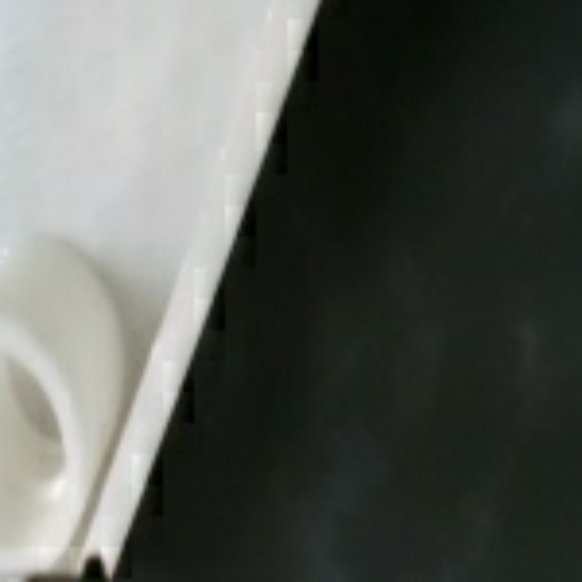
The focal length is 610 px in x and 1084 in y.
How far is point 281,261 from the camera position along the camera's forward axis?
0.143m

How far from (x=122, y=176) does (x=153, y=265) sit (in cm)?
1.3

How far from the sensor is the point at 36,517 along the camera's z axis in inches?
5.34

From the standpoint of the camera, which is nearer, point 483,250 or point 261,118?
point 261,118

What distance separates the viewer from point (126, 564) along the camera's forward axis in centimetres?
16.2

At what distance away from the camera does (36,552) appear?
13.1cm

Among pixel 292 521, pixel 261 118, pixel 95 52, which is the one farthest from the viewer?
pixel 292 521

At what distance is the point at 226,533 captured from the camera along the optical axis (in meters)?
0.158

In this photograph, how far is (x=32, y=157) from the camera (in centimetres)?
14.0

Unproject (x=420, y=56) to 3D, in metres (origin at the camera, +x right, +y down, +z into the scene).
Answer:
(0.028, -0.029, 0.132)

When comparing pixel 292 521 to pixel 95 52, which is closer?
pixel 95 52

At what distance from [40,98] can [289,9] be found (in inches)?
2.49

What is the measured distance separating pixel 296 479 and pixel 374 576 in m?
0.026

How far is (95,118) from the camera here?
13.7cm

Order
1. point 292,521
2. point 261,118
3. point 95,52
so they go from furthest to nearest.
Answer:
point 292,521 → point 95,52 → point 261,118

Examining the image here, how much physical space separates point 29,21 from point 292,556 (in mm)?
94

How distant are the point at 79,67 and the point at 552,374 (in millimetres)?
116

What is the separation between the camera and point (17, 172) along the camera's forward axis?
141mm

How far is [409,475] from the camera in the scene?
153 millimetres

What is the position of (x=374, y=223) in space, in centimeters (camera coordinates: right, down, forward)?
(1.9, -0.9, 14.0)

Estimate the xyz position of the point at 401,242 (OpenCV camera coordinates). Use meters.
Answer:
(0.026, -0.006, 0.141)

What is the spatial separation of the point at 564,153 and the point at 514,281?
0.020m

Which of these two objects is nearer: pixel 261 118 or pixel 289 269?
pixel 261 118
